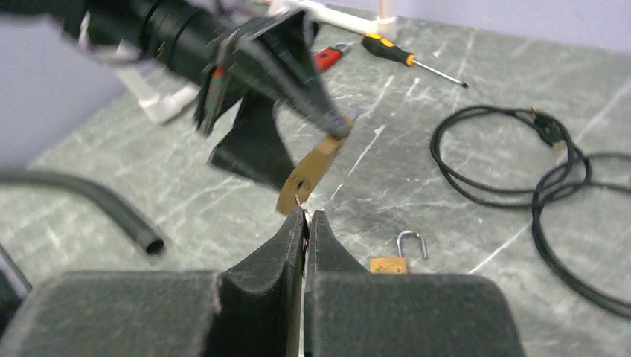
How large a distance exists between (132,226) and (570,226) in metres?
0.500

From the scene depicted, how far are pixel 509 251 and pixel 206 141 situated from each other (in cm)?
43.1

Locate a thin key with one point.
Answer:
(298, 200)

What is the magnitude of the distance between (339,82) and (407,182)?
0.224 metres

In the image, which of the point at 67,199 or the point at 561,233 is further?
the point at 67,199

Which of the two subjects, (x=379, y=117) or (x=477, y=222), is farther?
(x=379, y=117)

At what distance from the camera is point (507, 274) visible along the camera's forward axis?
1.028 ft

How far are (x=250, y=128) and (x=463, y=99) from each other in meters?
0.333

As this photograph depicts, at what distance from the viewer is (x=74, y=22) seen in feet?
0.689

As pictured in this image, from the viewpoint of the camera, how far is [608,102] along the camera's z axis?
415 mm

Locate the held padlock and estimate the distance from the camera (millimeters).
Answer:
(309, 173), 199 millimeters

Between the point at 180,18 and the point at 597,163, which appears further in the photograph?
the point at 597,163

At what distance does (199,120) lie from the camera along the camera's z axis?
23.0 cm

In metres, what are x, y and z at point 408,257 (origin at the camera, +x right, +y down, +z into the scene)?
(0.092, 0.085, 0.341)

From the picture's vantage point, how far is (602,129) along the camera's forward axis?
39.2 centimetres

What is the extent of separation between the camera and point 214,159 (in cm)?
24.6

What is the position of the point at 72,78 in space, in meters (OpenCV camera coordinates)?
(-0.447, -0.177, 0.574)

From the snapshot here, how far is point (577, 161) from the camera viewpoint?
35.9cm

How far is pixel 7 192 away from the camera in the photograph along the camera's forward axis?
1.695ft
